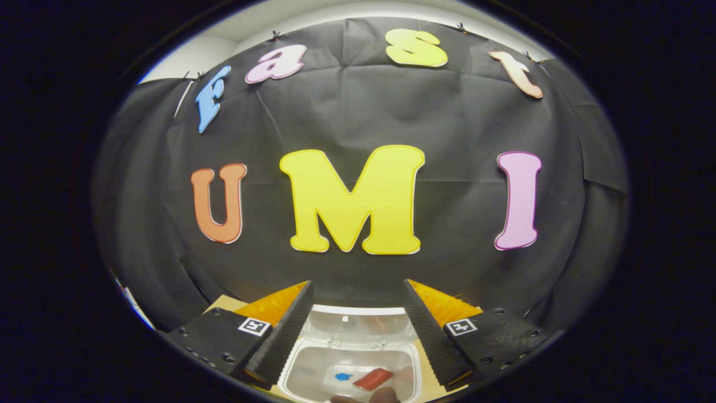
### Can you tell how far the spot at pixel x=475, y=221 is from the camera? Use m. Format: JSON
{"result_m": 0.357}

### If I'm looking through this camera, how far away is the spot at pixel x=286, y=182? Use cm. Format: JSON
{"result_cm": 40.1}

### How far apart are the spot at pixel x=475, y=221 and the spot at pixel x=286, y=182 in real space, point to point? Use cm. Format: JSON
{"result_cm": 45.0}

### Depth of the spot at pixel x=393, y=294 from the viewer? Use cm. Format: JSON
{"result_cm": 43.5}

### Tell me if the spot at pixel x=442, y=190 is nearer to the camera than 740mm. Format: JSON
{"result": true}

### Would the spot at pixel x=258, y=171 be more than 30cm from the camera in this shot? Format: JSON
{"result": true}

